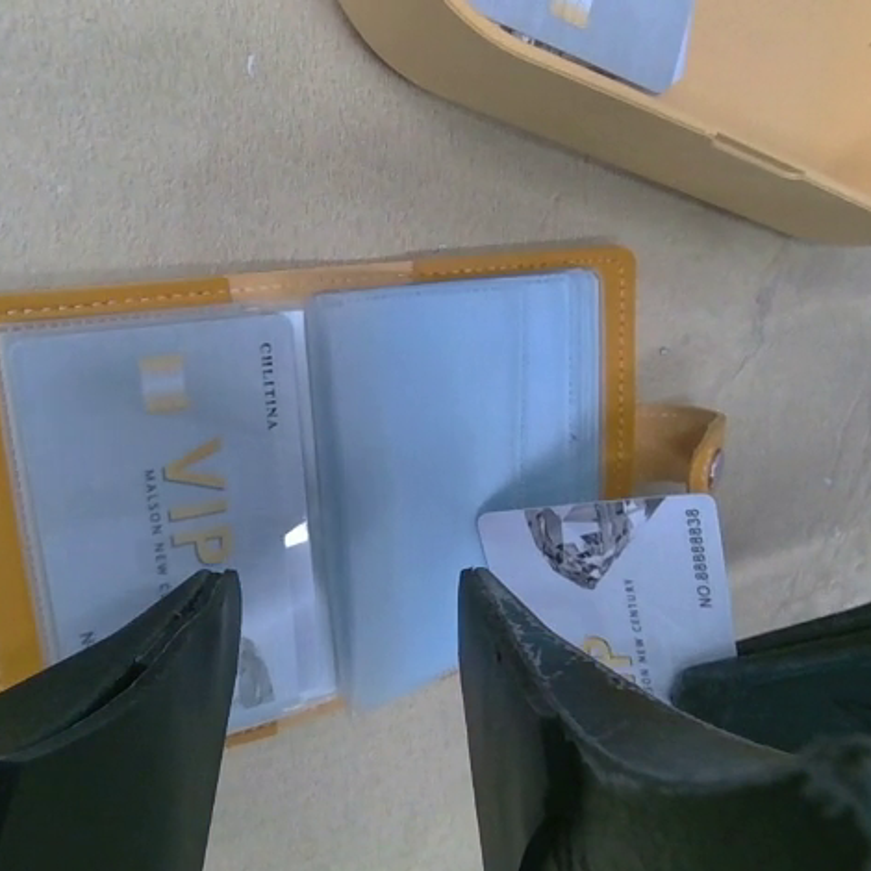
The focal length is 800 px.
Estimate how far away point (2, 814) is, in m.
0.054
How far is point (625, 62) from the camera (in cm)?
15.3
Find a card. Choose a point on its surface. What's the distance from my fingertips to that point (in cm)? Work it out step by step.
Where the fingertips would meet: at (346, 587), depth ~ 14.8 cm
Card: at (154, 403), depth ~ 15.6 cm
Ahead = object depth - fingertip depth = 15.6 - 14.8 = 0.8 cm
Right of the fingertips ~ -3.8 cm
Down from the fingertips ~ -3.5 cm
Total distance = sqrt(ahead**2 + right**2 + down**2) = sqrt(0.8**2 + (-3.8)**2 + (-3.5)**2) = 5.2 cm
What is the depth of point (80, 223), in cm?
15.3
